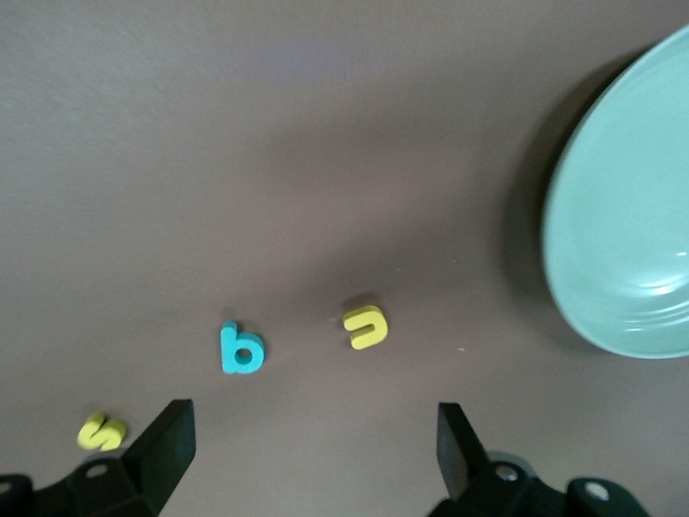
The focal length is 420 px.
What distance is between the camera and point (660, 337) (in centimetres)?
26.5

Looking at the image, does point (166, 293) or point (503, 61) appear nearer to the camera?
point (503, 61)

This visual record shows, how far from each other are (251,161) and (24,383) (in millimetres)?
189

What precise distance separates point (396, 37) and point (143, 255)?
0.173 metres

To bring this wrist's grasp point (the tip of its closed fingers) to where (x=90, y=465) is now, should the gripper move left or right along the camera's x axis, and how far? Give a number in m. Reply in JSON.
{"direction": "left", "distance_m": 0.056}

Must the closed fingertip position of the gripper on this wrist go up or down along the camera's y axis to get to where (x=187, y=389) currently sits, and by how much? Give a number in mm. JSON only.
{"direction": "down", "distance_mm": 20}

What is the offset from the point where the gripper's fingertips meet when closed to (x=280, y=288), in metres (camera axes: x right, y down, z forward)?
(-0.028, -0.044, 0.077)

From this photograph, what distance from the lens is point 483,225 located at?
24.2cm

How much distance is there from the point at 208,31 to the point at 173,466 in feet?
0.598

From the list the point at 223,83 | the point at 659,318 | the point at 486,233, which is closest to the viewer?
the point at 223,83

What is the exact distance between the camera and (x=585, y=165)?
230 mm

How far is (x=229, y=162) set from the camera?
213 millimetres

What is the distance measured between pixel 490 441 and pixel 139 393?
0.244 m

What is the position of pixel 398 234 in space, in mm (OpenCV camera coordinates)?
(30, -15, 238)

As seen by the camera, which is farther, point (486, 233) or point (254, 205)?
point (486, 233)

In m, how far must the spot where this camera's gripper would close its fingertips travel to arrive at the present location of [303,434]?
0.132

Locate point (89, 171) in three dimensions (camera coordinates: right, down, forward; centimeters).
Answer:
(-12.9, -4.4, 20.6)

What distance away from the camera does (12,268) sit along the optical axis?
21.9 centimetres

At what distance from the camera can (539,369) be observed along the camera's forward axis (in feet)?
0.939

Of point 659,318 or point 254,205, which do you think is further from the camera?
point 659,318

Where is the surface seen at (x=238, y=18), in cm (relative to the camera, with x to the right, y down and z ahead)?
(-5.0, -11.2, 19.1)

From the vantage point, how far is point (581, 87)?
22.1 centimetres

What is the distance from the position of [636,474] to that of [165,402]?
369mm

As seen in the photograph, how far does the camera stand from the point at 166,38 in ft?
0.624

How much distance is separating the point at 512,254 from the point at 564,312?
44 mm

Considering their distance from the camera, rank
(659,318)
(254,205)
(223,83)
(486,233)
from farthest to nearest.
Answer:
1. (659,318)
2. (486,233)
3. (254,205)
4. (223,83)

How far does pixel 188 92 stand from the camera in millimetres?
199
